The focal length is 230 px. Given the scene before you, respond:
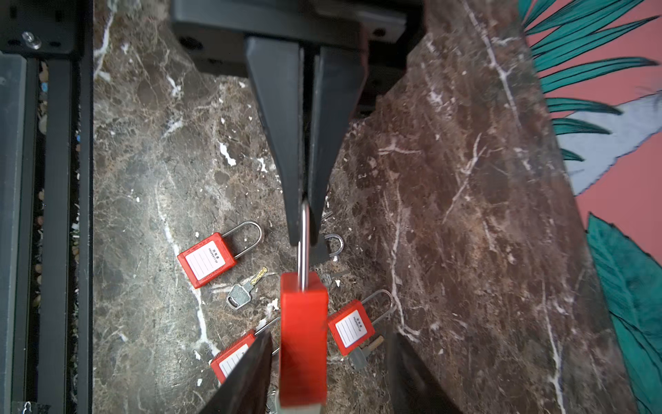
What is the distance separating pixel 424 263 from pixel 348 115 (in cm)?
27.9

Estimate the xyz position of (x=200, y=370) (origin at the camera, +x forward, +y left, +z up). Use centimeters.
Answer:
(24.5, 13.5, -15.5)

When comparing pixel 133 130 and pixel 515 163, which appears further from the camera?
pixel 515 163

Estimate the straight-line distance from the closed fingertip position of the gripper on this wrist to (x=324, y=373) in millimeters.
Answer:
15

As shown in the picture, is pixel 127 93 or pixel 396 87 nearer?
pixel 127 93

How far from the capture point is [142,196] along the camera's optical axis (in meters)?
0.26

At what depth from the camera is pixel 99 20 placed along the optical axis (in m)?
0.28

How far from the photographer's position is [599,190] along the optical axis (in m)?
0.41

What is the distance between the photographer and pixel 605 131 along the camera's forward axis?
1.303 ft

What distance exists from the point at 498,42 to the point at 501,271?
0.40 m

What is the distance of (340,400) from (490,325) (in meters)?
0.23

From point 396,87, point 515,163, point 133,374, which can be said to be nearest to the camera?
point 133,374

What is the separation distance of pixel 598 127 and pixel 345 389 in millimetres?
575

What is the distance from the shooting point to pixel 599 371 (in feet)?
1.18

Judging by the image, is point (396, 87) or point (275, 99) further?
point (396, 87)

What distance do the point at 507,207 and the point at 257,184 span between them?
386 mm

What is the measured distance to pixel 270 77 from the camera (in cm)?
8.7

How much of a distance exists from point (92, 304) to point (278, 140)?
11.06 inches

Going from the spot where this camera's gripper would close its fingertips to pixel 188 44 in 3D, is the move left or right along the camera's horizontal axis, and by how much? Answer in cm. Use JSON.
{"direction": "left", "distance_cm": 5.1}

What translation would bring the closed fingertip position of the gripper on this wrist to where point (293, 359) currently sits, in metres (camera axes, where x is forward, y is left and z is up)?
(0.003, 0.013, -0.007)

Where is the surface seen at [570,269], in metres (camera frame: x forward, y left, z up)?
(0.382, -0.397, -0.087)

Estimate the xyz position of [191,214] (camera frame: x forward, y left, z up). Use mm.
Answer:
(269, 157, -2)

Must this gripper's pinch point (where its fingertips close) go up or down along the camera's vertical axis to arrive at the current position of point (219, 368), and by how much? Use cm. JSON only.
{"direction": "down", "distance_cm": 9.5}

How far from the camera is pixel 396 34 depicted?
10.0 cm

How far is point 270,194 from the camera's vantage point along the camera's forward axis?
29.3 cm

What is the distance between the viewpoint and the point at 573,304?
0.37 m

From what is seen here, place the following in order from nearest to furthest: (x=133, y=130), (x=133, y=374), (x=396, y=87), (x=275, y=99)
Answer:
(x=275, y=99) → (x=133, y=374) → (x=133, y=130) → (x=396, y=87)
